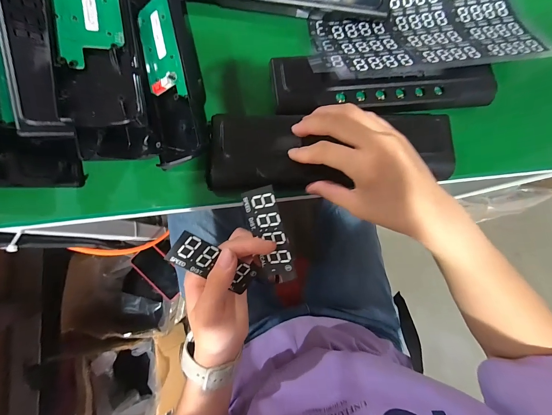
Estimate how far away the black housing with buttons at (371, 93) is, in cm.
29.7
